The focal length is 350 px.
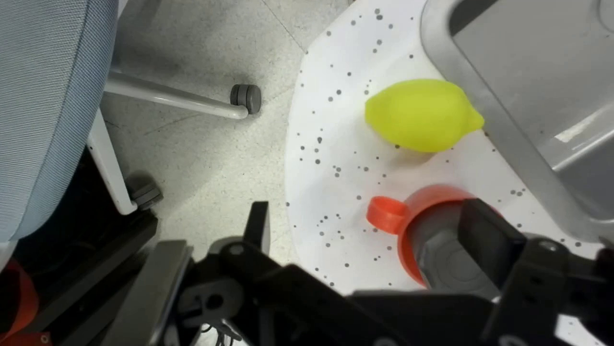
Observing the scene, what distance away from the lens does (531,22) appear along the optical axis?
0.241 meters

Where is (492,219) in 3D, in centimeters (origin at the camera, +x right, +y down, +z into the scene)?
(7.3, 1.8, 13.8)

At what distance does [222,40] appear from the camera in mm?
762

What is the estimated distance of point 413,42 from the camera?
0.645 feet

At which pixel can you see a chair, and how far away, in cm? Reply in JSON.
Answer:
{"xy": [48, 96], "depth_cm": 35.5}

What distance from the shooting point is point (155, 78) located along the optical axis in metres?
0.814

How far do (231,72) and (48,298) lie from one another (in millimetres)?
539

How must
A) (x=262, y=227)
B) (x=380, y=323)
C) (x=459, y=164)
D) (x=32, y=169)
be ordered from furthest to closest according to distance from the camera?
(x=32, y=169)
(x=459, y=164)
(x=262, y=227)
(x=380, y=323)

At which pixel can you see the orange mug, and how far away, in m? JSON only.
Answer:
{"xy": [406, 250], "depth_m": 0.195}

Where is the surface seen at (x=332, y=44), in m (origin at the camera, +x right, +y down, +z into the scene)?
(0.015, -0.075, 0.205)

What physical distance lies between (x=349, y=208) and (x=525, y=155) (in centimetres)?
10.7

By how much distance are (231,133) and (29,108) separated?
0.469 m

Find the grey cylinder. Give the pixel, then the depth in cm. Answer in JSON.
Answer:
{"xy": [451, 264], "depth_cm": 17.0}

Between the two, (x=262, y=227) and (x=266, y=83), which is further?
(x=266, y=83)

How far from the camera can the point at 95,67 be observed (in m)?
0.357

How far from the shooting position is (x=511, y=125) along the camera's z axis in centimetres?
19.5

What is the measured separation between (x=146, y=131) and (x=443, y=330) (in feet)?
2.932

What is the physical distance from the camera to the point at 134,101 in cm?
84.4

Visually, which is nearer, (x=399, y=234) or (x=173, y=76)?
(x=399, y=234)

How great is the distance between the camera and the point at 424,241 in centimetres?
17.6
